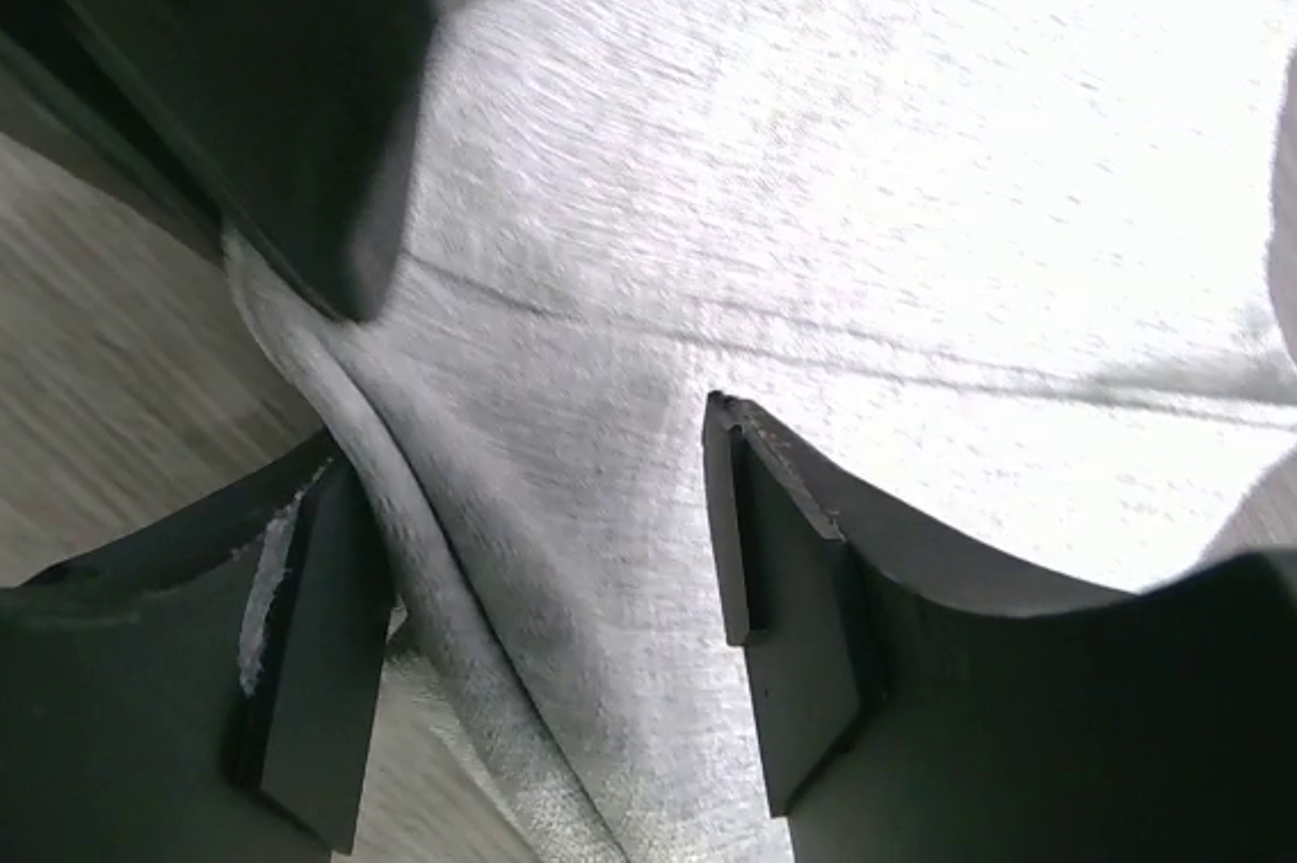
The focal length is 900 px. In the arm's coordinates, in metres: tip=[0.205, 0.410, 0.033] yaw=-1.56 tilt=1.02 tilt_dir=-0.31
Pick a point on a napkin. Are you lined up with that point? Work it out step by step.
Napkin: pixel (827, 179)
Where the gripper would land if lowered vertically: (525, 418)
Error right in the image ≈ 0.074 m
Error up in the image ≈ 0.052 m
Image right, in the arm's axes = (cos(yaw), sin(yaw)) = (cos(-1.56), sin(-1.56)) = (0.011, -1.000)
Image up, in the arm's axes = (-sin(yaw), cos(yaw)) = (1.000, 0.011)
Move = error right × image right + error up × image up = 0.074 × (0.011, -1.000) + 0.052 × (1.000, 0.011) = (0.053, -0.073) m
Goal = tip + move = (0.205, 0.410) + (0.053, -0.073) = (0.258, 0.337) m
Distance to move = √(0.053² + (-0.073)²) = 0.090 m
Lined up (within 0.02 m)? 0.090 ≥ 0.02, so no
